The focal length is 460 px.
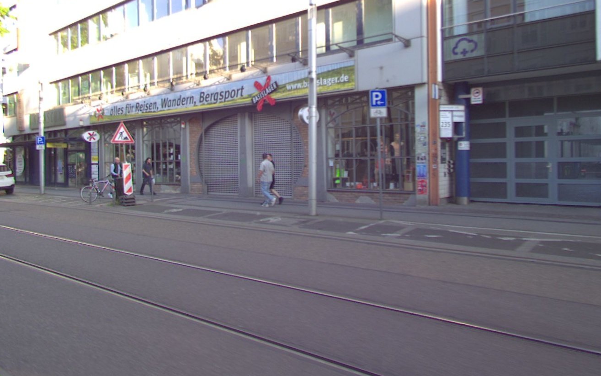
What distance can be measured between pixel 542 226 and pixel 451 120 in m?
4.46

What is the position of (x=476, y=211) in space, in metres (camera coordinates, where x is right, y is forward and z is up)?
(4.63, 12.68, -0.59)

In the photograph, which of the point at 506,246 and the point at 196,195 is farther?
the point at 196,195

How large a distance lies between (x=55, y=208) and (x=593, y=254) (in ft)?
54.1

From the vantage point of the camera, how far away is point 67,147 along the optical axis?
2712cm

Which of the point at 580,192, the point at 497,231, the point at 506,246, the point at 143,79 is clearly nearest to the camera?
the point at 506,246

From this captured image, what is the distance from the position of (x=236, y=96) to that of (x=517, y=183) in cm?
1027

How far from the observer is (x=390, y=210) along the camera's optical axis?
44.3 feet

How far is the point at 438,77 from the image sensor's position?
44.2ft

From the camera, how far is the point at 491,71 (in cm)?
1294

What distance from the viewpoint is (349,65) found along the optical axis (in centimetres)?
1477

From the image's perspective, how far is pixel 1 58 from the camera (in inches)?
1645

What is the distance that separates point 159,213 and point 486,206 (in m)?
9.78

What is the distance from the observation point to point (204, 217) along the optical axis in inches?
522

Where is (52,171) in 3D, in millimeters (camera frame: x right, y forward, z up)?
(-16518, 28999, 1045)

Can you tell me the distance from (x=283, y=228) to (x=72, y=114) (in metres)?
20.6

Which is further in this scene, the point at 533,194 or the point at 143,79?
the point at 143,79

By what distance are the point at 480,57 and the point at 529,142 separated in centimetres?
278

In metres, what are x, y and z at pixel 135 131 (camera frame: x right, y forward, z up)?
(-8.62, 23.10, 2.83)

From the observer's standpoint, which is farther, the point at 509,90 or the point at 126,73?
the point at 126,73

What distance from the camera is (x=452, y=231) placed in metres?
9.91

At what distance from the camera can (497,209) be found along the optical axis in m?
12.8

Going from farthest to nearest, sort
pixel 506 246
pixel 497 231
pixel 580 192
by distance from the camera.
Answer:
pixel 580 192 > pixel 497 231 > pixel 506 246
